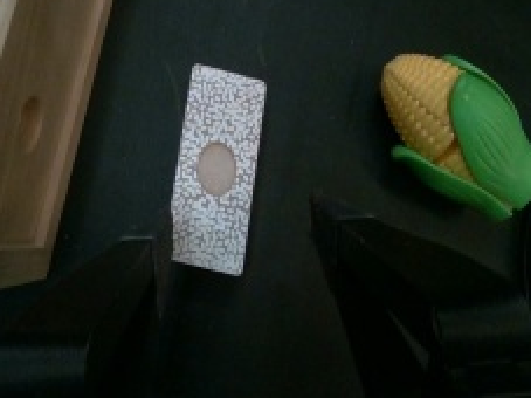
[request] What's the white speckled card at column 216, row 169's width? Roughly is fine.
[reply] Close to 4 centimetres.
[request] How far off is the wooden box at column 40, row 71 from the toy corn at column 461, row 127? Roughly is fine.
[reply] It's about 18 centimetres.
